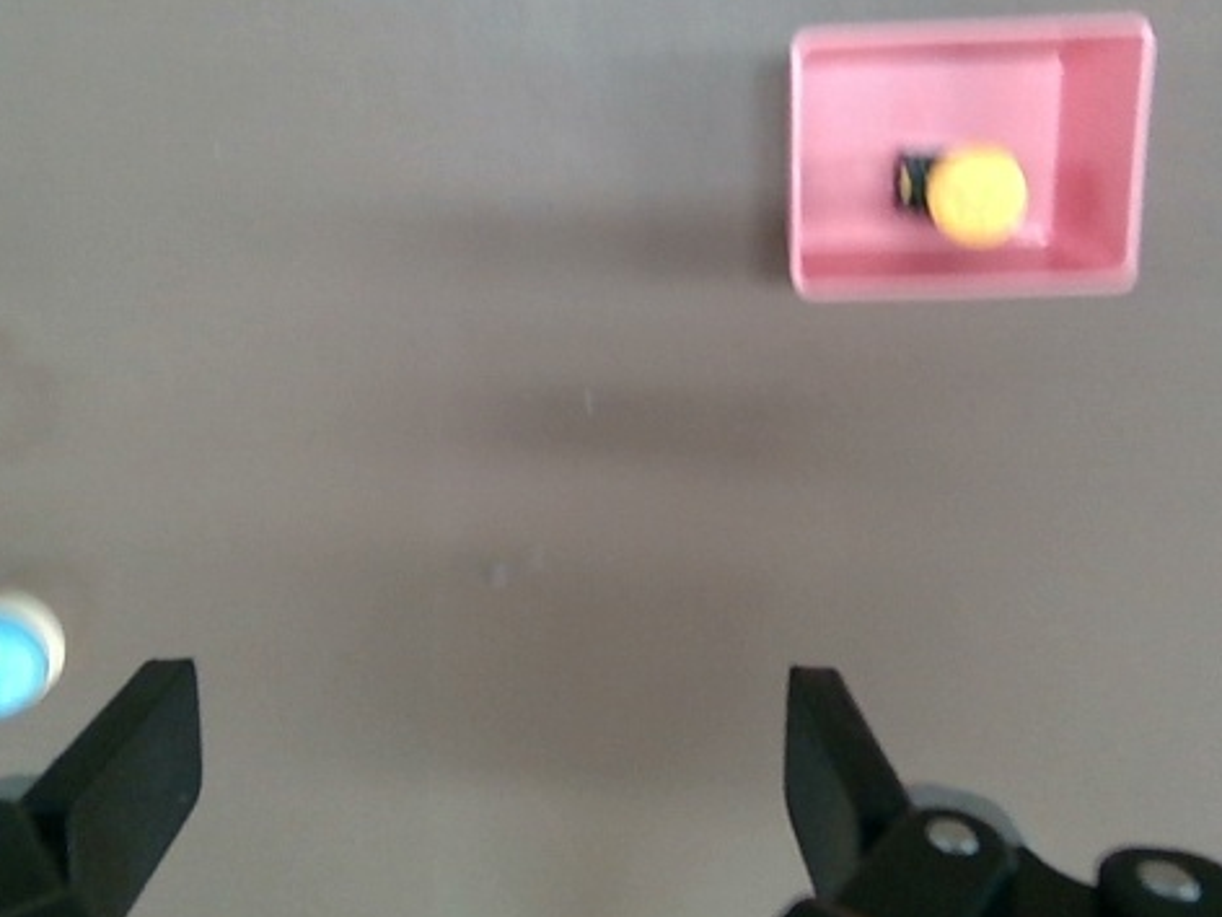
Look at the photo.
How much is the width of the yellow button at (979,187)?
Approx. 0.038 meters
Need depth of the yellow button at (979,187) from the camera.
Approx. 0.399 meters
